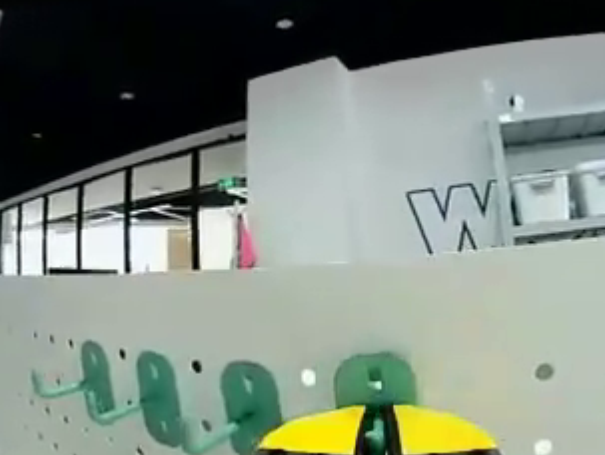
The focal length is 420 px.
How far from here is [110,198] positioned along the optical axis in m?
4.509

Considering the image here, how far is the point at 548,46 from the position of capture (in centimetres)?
225.1

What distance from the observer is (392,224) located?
2.633 meters

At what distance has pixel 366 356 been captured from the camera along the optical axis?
0.128m

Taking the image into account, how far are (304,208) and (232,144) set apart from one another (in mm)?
1405

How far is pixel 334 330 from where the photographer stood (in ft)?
0.453

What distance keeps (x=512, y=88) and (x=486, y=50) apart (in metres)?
0.335

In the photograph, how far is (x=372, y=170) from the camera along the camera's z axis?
2.730m

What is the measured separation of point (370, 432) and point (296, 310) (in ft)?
0.169

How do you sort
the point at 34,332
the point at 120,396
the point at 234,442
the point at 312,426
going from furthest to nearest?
the point at 34,332 → the point at 120,396 → the point at 234,442 → the point at 312,426

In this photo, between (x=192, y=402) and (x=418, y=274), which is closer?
(x=418, y=274)

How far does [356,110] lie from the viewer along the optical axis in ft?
9.305

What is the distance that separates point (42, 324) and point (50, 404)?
5.4cm

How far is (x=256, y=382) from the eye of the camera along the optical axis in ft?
0.494

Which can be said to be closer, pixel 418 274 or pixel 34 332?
pixel 418 274

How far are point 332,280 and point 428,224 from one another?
8.244 ft

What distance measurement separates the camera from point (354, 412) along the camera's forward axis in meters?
0.106

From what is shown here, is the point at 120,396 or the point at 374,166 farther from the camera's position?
the point at 374,166

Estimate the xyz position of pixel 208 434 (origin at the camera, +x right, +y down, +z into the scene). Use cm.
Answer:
(-4.2, 8.6, 16.1)

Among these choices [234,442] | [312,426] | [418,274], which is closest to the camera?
[312,426]

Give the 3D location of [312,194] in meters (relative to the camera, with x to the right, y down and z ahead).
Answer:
(0.064, -0.212, 2.735)

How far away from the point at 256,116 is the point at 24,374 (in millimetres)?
2908

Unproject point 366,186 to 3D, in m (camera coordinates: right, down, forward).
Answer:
(0.416, -0.267, 2.734)
